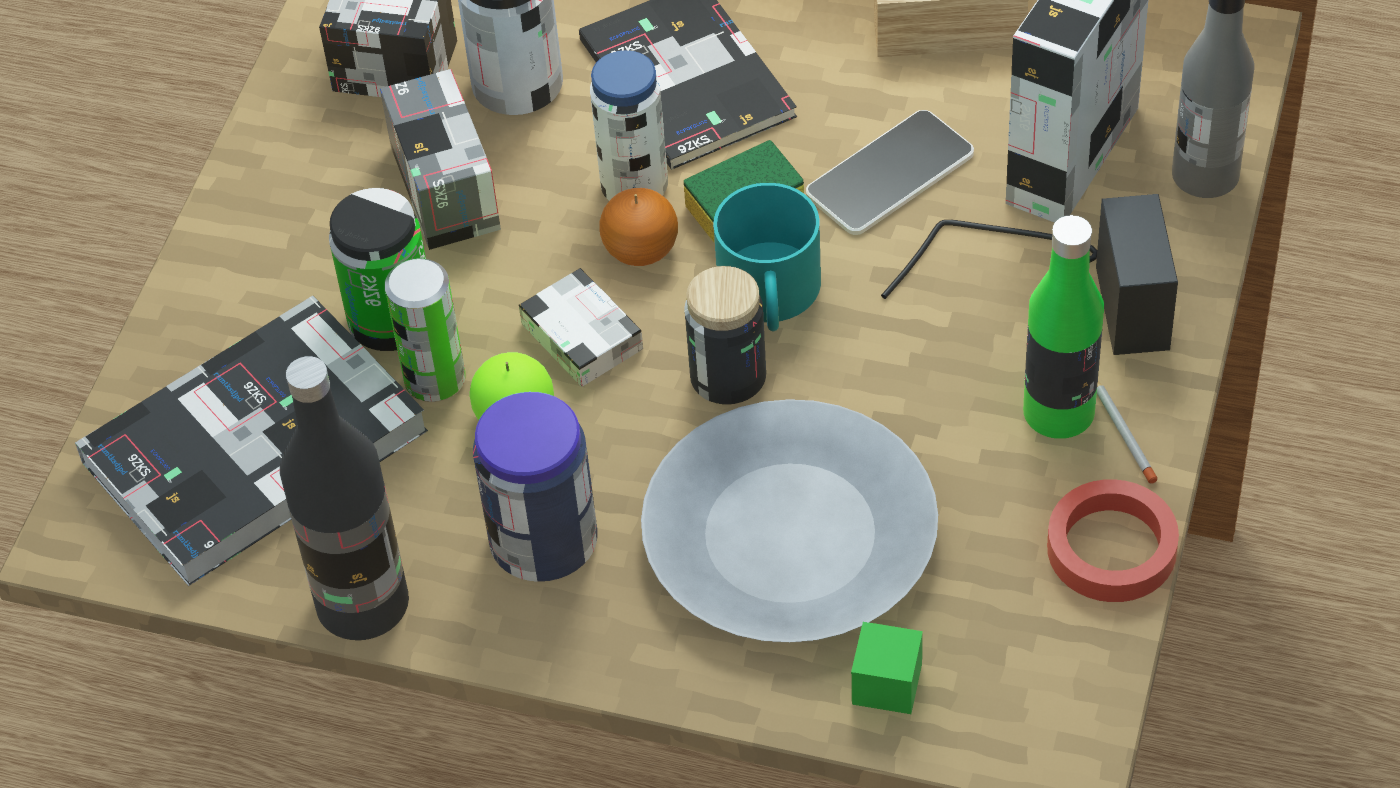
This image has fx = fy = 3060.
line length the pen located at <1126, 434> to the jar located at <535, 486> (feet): 1.7
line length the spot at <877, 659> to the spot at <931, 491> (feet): 0.6
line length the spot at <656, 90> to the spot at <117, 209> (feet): 5.0
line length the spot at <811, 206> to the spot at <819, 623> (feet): 1.3
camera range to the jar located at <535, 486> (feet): 7.8
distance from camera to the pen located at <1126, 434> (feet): 8.3
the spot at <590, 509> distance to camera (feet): 8.0
